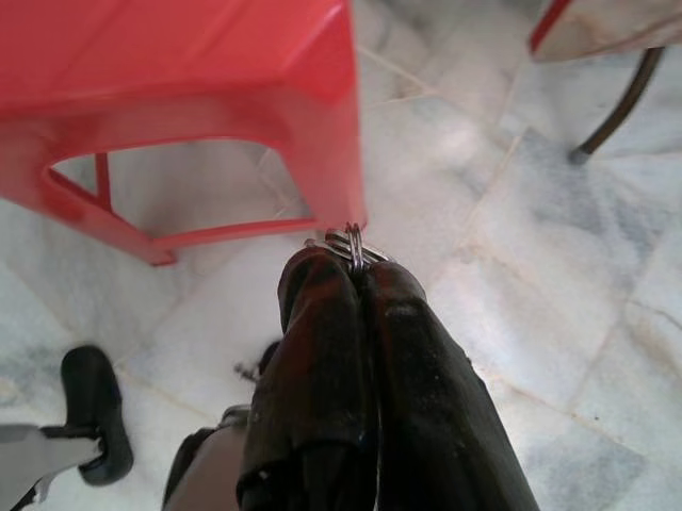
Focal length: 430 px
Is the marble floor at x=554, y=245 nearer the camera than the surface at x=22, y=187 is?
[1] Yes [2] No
2
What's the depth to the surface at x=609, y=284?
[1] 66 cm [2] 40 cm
1
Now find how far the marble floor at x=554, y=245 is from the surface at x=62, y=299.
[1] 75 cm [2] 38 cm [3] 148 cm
1
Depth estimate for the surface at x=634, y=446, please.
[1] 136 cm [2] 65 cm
2
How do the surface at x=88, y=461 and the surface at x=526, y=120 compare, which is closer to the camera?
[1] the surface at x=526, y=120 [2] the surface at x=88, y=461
2
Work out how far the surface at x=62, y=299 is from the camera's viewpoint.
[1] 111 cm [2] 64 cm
2
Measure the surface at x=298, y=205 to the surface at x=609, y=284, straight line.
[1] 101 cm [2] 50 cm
2
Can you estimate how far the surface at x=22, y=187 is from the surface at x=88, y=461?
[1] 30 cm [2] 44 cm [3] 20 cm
2
